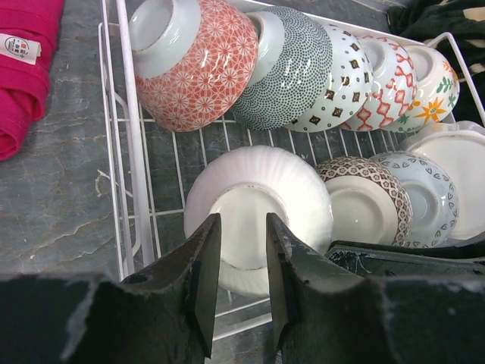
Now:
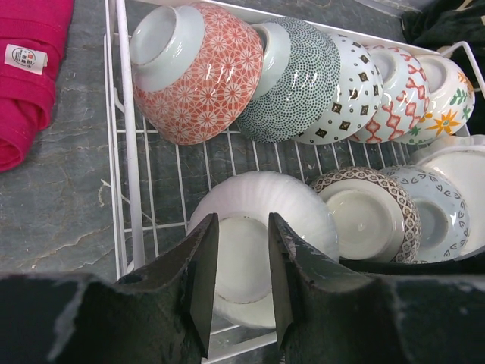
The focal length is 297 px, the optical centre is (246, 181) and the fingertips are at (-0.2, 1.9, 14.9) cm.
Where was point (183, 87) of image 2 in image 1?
[181, 72]
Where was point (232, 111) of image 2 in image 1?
[229, 96]
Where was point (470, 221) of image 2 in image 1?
[458, 202]
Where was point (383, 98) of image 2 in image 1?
[373, 86]
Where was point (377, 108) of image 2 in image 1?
[368, 95]
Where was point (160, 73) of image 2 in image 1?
[158, 58]
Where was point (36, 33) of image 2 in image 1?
[28, 23]
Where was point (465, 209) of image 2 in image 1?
[454, 191]
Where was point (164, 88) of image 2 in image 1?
[162, 74]
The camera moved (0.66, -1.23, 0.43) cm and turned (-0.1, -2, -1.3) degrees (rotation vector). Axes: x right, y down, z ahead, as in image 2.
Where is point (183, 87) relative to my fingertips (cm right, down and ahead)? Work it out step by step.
Same point in image 1: (181, 72)
Lens distortion: small
Without the rotation = (181, 72) rotated by (0.1, 2, 1.3) degrees = (194, 71)
Shift in y = 71 − 87 = -16 px
Pixels from centre = 71 − 181 = -110 px
Depth = (focal length × move down − pixels from centre × move ahead) ÷ shift = (297 × (-1.23) − (-110) × 0.43) ÷ (-16) = (-365.31 − (-47.3)) ÷ (-16) = -318.01 ÷ (-16) = 19.9 cm
Right of the camera = (x − centre x) × depth ÷ focal length = (183 − 246) × 19.9 ÷ 297 = -4.2 cm
Down from the camera = (y − centre y) × depth ÷ focal length = (87 − 181) × 19.9 ÷ 297 = -6.3 cm
From the fingertips = (right, down, depth) − fingertips = (-4.2, -6.3, 19.9) − (-0.2, 1.9, 14.9) = (-4.0, -8.2, 5.0) cm
Between the fingers? no
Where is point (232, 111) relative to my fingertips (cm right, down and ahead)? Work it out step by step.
Same point in image 1: (229, 96)
Lens distortion: small
Without the rotation = (229, 96) rotated by (0.1, 2, 1.3) degrees = (241, 95)
Shift in y = 95 − 111 = -16 px
Pixels from centre = 95 − 181 = -86 px
Depth = (focal length × move down − pixels from centre × move ahead) ÷ shift = (297 × (-1.23) − (-86) × 0.43) ÷ (-16) = (-365.31 − (-36.98)) ÷ (-16) = -328.33 ÷ (-16) = 20.5 cm
Right of the camera = (x − centre x) × depth ÷ focal length = (232 − 246) × 20.5 ÷ 297 = -1.0 cm
Down from the camera = (y − centre y) × depth ÷ focal length = (111 − 181) × 20.5 ÷ 297 = -4.8 cm
From the fingertips = (right, down, depth) − fingertips = (-1.0, -4.8, 20.5) − (-0.2, 1.9, 14.9) = (-0.8, -6.7, 5.6) cm
Between the fingers? no
